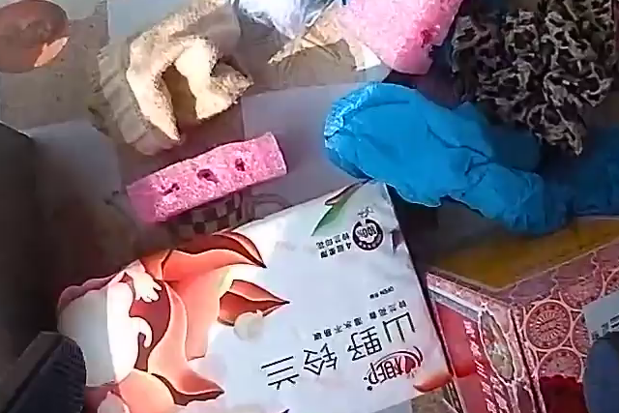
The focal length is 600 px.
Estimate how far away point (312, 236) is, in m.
0.234
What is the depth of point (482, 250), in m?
0.245
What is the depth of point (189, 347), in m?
0.222
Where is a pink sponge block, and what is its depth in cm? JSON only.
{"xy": [237, 165], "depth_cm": 25.8}
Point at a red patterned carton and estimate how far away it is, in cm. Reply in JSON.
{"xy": [521, 309], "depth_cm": 15.4}
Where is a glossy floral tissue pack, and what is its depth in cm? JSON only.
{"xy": [231, 344], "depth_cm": 22.4}
